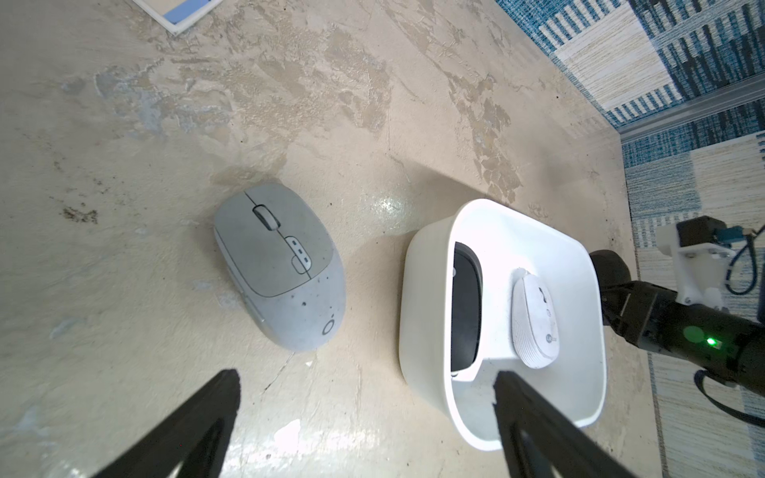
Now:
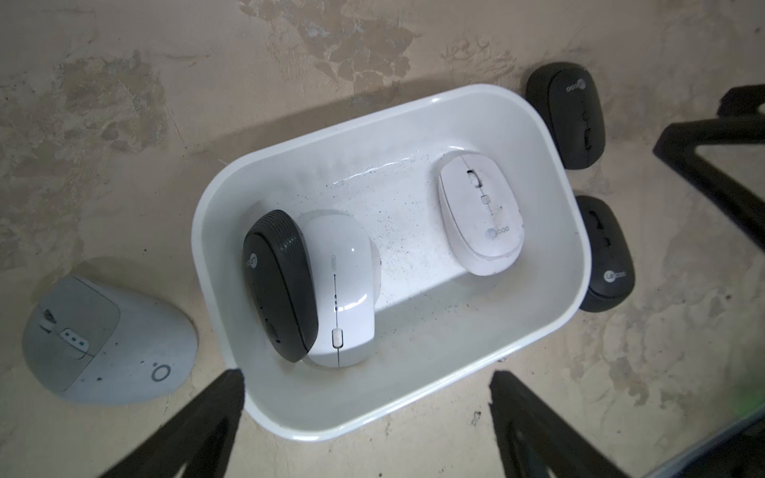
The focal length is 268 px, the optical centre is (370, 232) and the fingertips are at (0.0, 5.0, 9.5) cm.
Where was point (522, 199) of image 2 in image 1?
[562, 325]
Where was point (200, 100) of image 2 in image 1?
[409, 125]
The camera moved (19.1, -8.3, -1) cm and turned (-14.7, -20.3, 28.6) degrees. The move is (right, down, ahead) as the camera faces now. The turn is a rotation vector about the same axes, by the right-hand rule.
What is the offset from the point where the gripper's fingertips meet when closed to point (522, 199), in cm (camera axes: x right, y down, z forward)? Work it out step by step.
In image 1: (562, 325)
Lens distortion: small
Corrected for the turn = (562, 325) rotated by (14.7, 20.3, -28.6) degrees = (775, 102)
Shift in x = 775 - 522 = 253 px
Pixels from centre = 775 - 370 = 405 px
Depth = (focal length * move right - pixels from centre * move ahead) / shift = (268 * 19.1 - 405 * (-1)) / 253 = (5118.8 - (-405)) / 253 = 5523.8 / 253 = 21.8 cm
Right of the camera: about 12.5 cm
Down from the camera: about -2.5 cm
From the fingertips = (right, down, depth) - fingertips = (12.5, -2.5, 21.8) - (0.0, 5.0, 9.5) = (12.5, -7.5, 12.3) cm
Between the fingers? no
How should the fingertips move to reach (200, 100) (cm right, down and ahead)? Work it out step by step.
In image 1: (409, 125)
Lens distortion: small
Corrected for the turn = (409, 125) rotated by (14.7, 20.3, -28.6) degrees = (432, -13)
Shift in x = 432 - 200 = 232 px
Pixels from centre = 432 - 370 = 62 px
Depth = (focal length * move right - pixels from centre * move ahead) / shift = (268 * 19.1 - 62 * (-1)) / 232 = (5118.8 - (-62)) / 232 = 5180.8 / 232 = 22.3 cm
Right of the camera: about -14.1 cm
Down from the camera: about -10.3 cm
From the fingertips = (right, down, depth) - fingertips = (-14.1, -10.3, 22.3) - (0.0, 5.0, 9.5) = (-14.1, -15.3, 12.8) cm
Between the fingers? no
